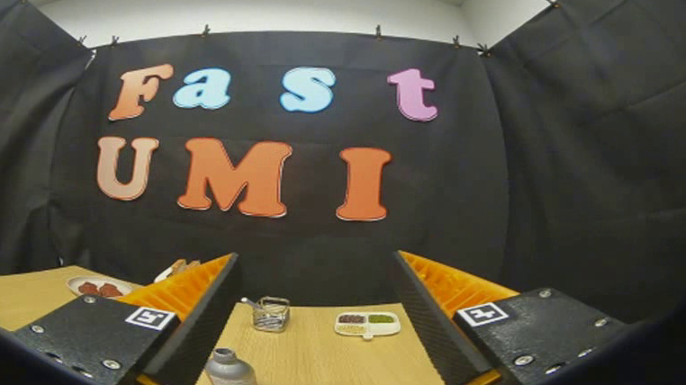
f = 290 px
Let me know the depth of the plate near (98,282). Measure in centimetres. 73.4cm
Estimate the distance from the camera to the small divided dish near (367,324). Measure in centimetres. 78.5cm
Estimate how far from the lens point (294,86) is. Measure in centimetres. 96.2cm
Say the depth of the wooden table near (327,369). Measure in centimetres. 55.8cm
If you stretched a string from the wooden table near (327,369) straight to the small divided dish near (367,324), how long would it be? Measure in centimetres. 24.9cm
